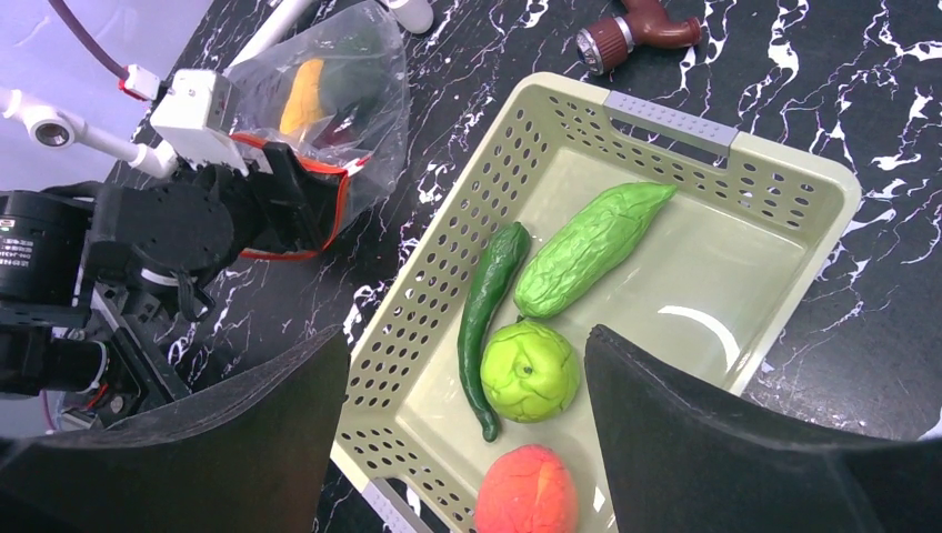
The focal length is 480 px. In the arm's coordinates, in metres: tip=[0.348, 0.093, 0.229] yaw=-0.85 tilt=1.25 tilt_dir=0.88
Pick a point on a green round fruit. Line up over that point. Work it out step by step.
Green round fruit: pixel (530, 370)
Going straight down, the gripper lands at: (603, 391)
Error right in the image ≈ -0.031 m
Error up in the image ≈ 0.009 m
Image right, in the arm's axes = (cos(yaw), sin(yaw)) = (cos(-0.85), sin(-0.85)) = (0.660, -0.751)
Image up, in the arm's axes = (-sin(yaw), cos(yaw)) = (0.751, 0.660)
Move = error right × image right + error up × image up = -0.031 × (0.660, -0.751) + 0.009 × (0.751, 0.660) = (-0.014, 0.029) m
New position = tip + move = (0.348, 0.093) + (-0.014, 0.029) = (0.334, 0.122) m
Length of the move = √((-0.014)² + 0.029²) = 0.032 m
Lined up before the move (within 0.02 m)? 0.032 ≥ 0.02, so no
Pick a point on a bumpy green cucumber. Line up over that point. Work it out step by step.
Bumpy green cucumber: pixel (589, 250)
Going straight down, the gripper lands at: (603, 391)
Error right in the image ≈ 0.008 m (measured parallel to the ground, though from here the point appears left of the landing spot)
Error up in the image ≈ 0.086 m
Image right, in the arm's axes = (cos(yaw), sin(yaw)) = (cos(-0.85), sin(-0.85)) = (0.660, -0.751)
Image up, in the arm's axes = (-sin(yaw), cos(yaw)) = (0.751, 0.660)
Move = error right × image right + error up × image up = 0.008 × (0.660, -0.751) + 0.086 × (0.751, 0.660) = (0.070, 0.051) m
New position = tip + move = (0.348, 0.093) + (0.070, 0.051) = (0.418, 0.144) m
Length of the move = √(0.070² + 0.051²) = 0.087 m
Lined up before the move (within 0.02 m)? 0.087 ≥ 0.02, so no
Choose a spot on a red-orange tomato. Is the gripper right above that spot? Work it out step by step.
Red-orange tomato: pixel (528, 491)
Going straight down, the gripper lands at: (603, 391)
Error right in the image ≈ -0.039 m
Error up in the image ≈ -0.060 m
Image right, in the arm's axes = (cos(yaw), sin(yaw)) = (cos(-0.85), sin(-0.85)) = (0.660, -0.751)
Image up, in the arm's axes = (-sin(yaw), cos(yaw)) = (0.751, 0.660)
Move = error right × image right + error up × image up = -0.039 × (0.660, -0.751) + (-0.060) × (0.751, 0.660) = (-0.071, -0.010) m
New position = tip + move = (0.348, 0.093) + (-0.071, -0.010) = (0.277, 0.083) m
Length of the move = √((-0.071)² + (-0.010)²) = 0.072 m
Lined up (within 0.02 m)? 0.072 ≥ 0.02, so no
